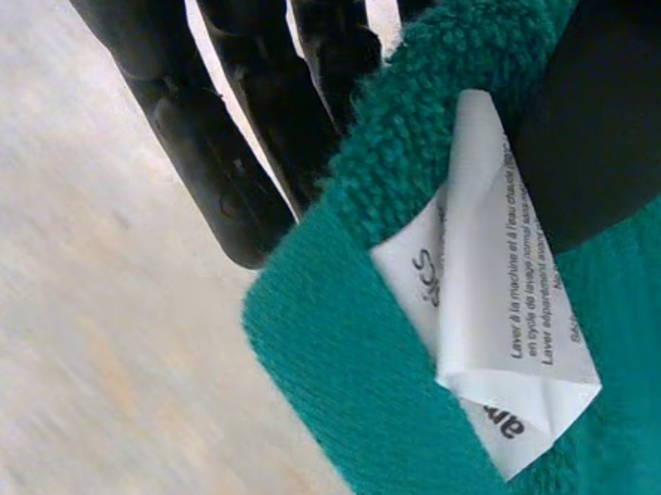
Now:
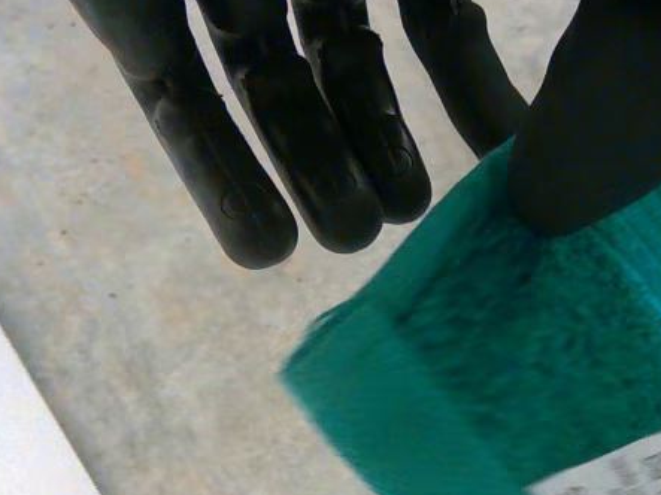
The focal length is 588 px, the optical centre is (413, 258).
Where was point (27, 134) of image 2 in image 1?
out of view
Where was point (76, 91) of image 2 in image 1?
[55, 296]
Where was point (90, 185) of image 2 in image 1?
[55, 408]
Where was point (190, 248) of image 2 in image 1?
[173, 484]
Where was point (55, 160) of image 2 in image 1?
[18, 379]
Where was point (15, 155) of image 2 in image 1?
out of view
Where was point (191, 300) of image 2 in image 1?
out of view
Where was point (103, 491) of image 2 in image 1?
out of view
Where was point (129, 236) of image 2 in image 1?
[95, 473]
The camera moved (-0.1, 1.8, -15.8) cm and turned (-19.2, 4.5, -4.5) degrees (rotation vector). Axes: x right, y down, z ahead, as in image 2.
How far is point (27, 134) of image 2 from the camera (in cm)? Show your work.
In image 1: out of view, so can't triangulate
Depth ≈ 68.4 cm
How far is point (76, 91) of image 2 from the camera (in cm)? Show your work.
In image 1: (55, 296)
Lens distortion: small
Corrected for the turn = (55, 296) rotated by (19.2, -4.5, 4.5) degrees = (-24, 58)
Disparity in x = -24 - 76 = -100 px
Pixels from centre = -24 - 413 = -437 px
Depth = (focal length * move right - pixels from centre * move ahead) / disparity = (588 * (-0.1) - (-437) * (-15.8)) / (-100) = (-58.8 - 6904.6) / (-100) = -6963.4 / (-100) = 69.6 cm
